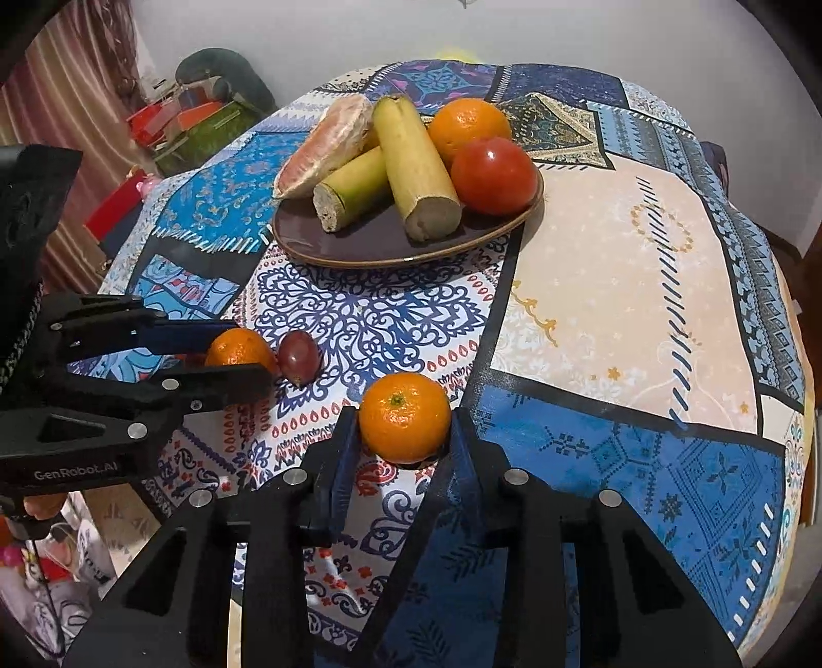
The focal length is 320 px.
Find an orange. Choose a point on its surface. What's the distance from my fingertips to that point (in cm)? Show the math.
Where the fingertips would meet: pixel (404, 428), depth ≈ 12.9 cm
Orange: pixel (404, 411), depth ≈ 10.5 cm
Ahead = object depth - fingertip depth = 10.5 - 12.9 = -2.4 cm
Right of the fingertips ≈ 0.0 cm
Down from the fingertips ≈ -1.3 cm
Straight-line distance = sqrt(ahead^2 + right^2 + down^2) = sqrt((-2.4)^2 + 0.0^2 + (-1.3)^2) = 2.7 cm
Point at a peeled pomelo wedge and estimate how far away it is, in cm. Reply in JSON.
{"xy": [335, 142], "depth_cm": 18.6}
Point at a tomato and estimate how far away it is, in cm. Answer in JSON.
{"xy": [494, 177], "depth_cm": 14.4}
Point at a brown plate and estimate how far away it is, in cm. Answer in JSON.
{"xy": [372, 242], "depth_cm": 18.9}
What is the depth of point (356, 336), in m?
0.16
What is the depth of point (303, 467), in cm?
8.3
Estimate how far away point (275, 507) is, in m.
0.07
